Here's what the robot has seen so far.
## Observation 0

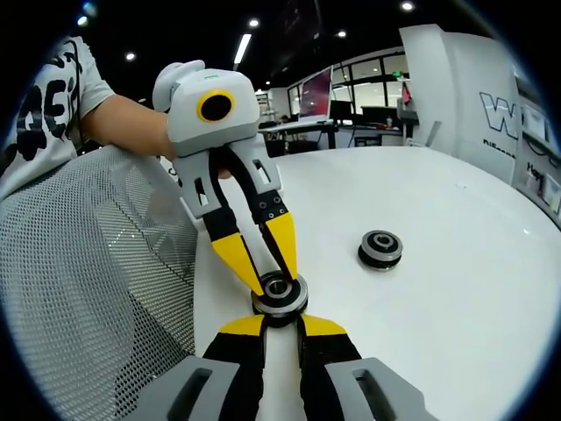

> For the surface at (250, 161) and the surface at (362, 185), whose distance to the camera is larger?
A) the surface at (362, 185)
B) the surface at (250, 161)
A
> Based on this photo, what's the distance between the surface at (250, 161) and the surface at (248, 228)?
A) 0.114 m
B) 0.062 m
A
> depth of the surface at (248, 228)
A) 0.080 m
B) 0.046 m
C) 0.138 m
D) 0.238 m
D
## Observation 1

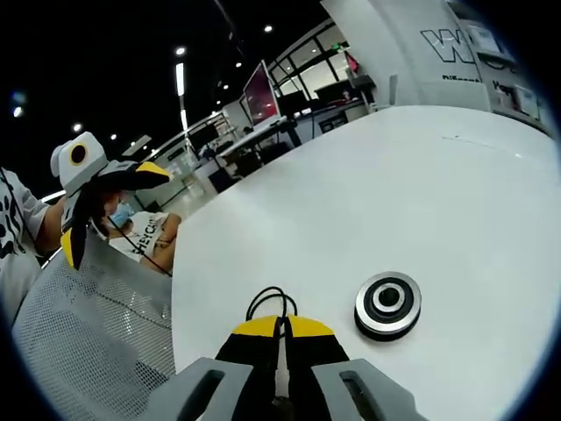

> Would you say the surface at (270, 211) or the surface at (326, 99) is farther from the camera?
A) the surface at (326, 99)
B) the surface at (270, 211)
A
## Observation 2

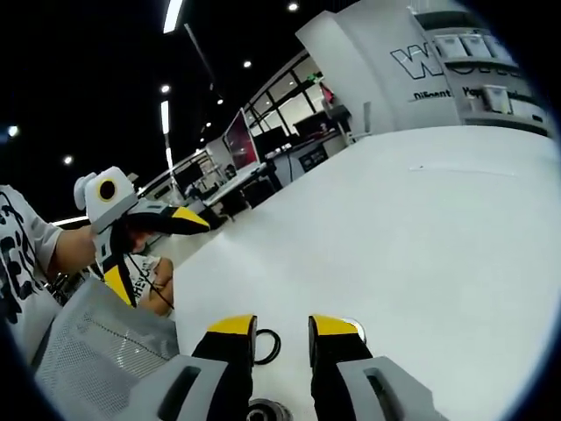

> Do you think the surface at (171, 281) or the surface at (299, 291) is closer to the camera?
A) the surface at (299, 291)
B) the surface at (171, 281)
A
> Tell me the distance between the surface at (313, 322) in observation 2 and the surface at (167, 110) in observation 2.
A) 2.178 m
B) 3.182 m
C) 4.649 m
B
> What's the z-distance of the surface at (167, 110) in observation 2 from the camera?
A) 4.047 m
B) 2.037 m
B
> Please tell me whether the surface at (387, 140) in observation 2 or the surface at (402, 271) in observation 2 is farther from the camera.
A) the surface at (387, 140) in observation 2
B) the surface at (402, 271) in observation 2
A
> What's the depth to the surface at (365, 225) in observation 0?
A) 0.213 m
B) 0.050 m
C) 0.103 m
A
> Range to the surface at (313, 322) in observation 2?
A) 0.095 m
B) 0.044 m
A
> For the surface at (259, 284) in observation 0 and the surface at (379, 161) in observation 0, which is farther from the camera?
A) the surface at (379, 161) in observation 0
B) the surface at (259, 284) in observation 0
A
